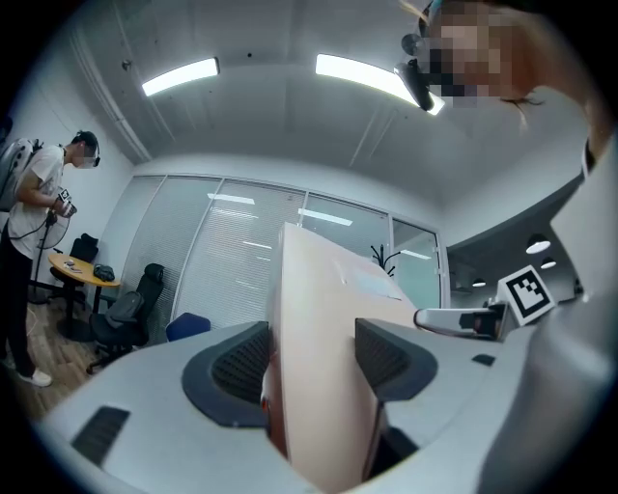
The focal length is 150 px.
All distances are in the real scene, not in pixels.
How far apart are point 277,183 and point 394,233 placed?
1.53m

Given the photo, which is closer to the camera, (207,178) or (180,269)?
(180,269)

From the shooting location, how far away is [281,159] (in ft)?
5.66

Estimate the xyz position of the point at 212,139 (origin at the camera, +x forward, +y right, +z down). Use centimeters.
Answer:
(175.4, -156.7, -174.6)

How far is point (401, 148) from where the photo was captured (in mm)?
1748

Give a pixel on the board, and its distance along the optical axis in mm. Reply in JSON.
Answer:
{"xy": [323, 356], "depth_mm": 80}

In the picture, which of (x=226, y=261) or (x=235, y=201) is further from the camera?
(x=235, y=201)

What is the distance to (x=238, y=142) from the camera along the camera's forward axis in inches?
69.53

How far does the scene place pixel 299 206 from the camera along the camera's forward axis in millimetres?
1559

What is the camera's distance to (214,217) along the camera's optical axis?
138.6 centimetres

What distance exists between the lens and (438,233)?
168.4cm

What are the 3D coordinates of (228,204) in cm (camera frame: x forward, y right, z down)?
(145.7, -91.0, -48.2)

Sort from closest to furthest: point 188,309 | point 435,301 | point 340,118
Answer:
point 188,309, point 435,301, point 340,118

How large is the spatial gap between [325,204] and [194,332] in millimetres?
1776

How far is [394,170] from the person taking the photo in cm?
191.8

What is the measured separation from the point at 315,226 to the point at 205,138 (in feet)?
7.94

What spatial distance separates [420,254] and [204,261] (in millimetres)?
2488

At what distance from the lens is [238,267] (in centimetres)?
127.1
